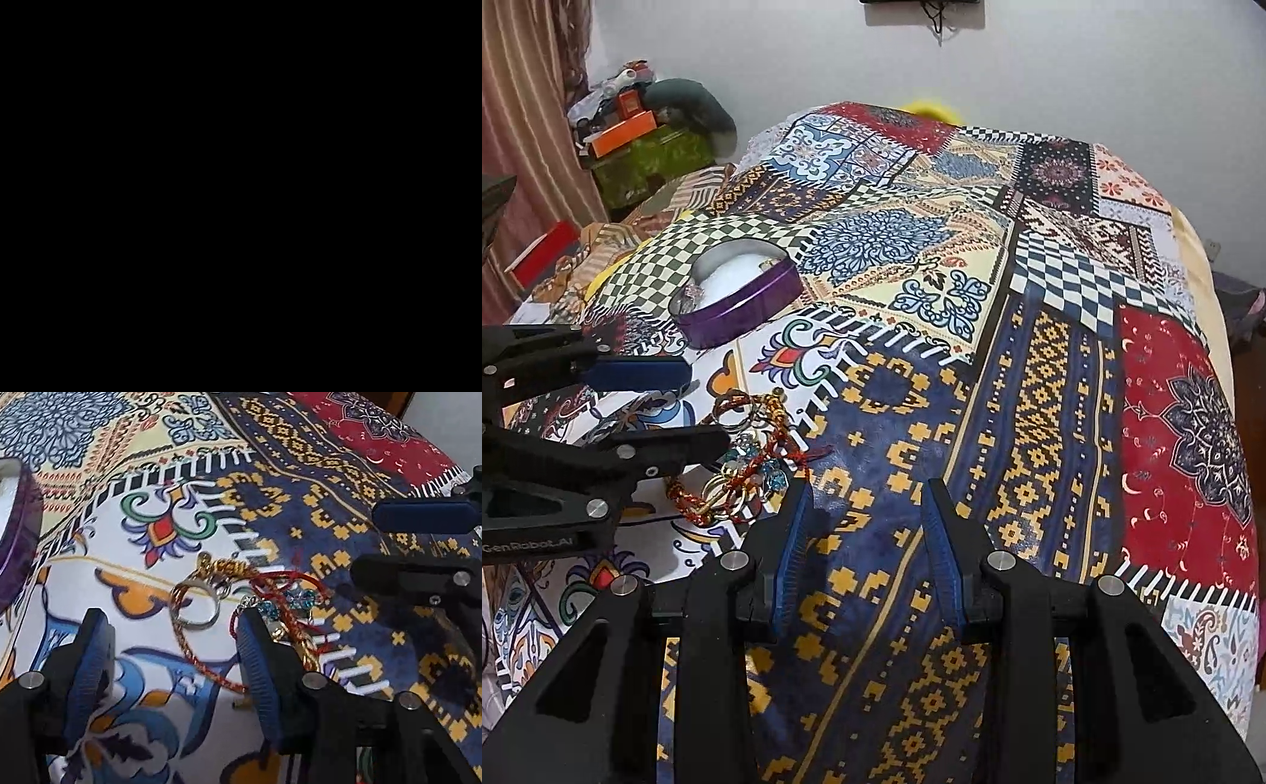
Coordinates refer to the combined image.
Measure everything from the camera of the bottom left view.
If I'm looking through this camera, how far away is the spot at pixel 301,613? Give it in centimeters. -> The spot at pixel 301,613 sits about 14.3 cm away.
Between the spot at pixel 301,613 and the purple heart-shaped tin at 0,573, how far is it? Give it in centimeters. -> roughly 14.8 cm
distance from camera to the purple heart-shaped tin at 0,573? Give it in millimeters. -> That's 138 mm.
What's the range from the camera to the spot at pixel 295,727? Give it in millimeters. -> Roughly 76 mm.
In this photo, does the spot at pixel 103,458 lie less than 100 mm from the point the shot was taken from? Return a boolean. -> False
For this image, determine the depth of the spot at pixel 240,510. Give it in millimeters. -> Somewhere near 168 mm.
